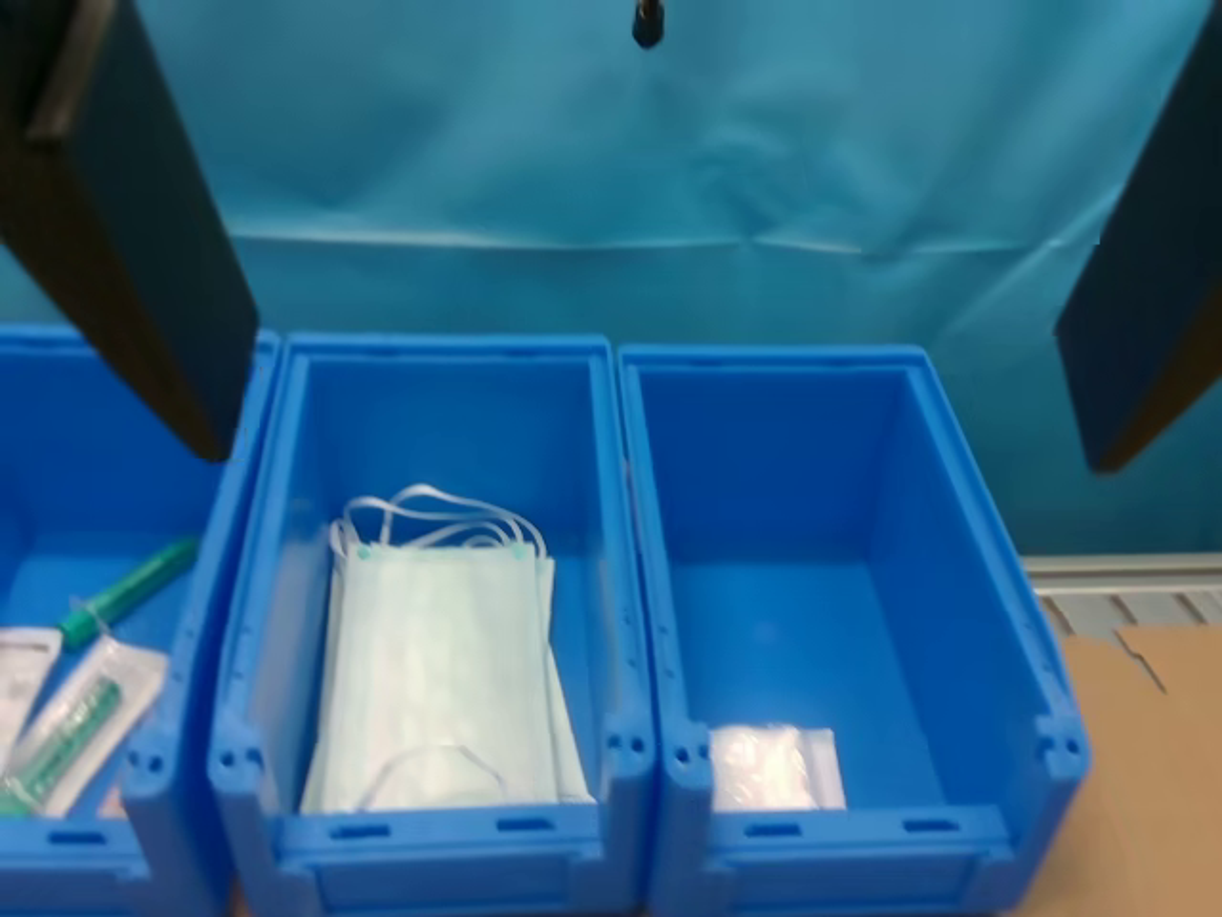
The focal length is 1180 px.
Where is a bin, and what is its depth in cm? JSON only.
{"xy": [841, 631], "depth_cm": 60.0}
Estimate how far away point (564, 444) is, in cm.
59.0
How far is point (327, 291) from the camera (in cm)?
69.1
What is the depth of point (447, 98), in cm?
63.5
